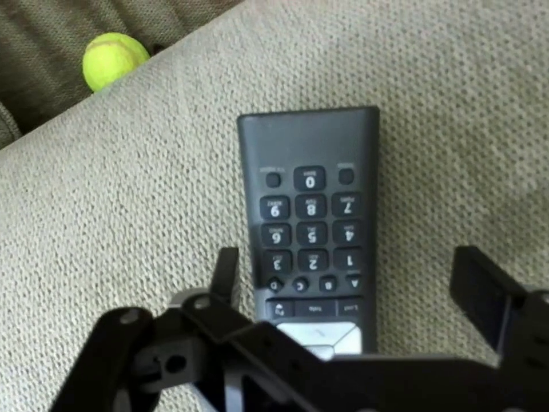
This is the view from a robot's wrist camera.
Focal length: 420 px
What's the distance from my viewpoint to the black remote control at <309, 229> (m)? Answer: 0.146
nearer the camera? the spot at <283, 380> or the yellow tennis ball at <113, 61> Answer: spot at <283, 380>
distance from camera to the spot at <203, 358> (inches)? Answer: 4.6
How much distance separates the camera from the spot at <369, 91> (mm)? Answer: 169
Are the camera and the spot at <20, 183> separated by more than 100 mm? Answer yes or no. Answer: yes
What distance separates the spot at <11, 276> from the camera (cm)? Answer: 19.9
